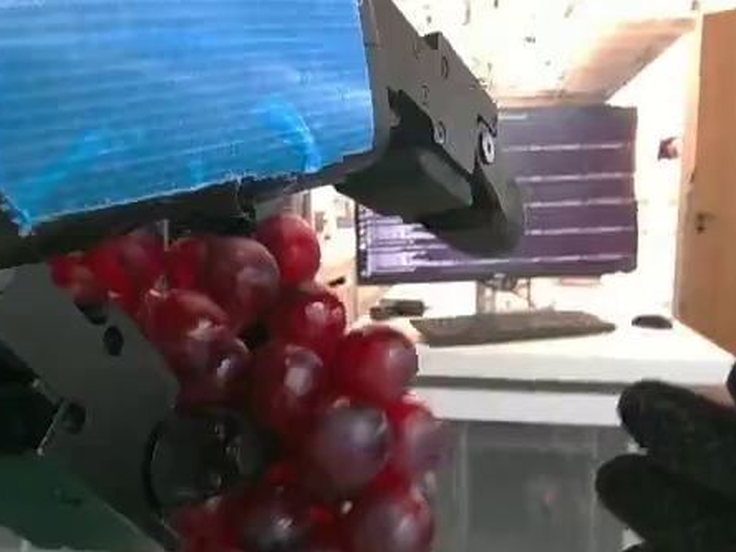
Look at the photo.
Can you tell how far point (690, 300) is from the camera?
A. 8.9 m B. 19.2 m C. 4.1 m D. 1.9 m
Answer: C
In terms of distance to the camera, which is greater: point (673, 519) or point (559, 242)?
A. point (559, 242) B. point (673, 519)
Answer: A
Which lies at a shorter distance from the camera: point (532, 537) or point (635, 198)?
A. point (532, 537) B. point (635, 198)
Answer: B
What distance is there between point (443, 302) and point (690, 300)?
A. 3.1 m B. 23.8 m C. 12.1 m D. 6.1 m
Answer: A
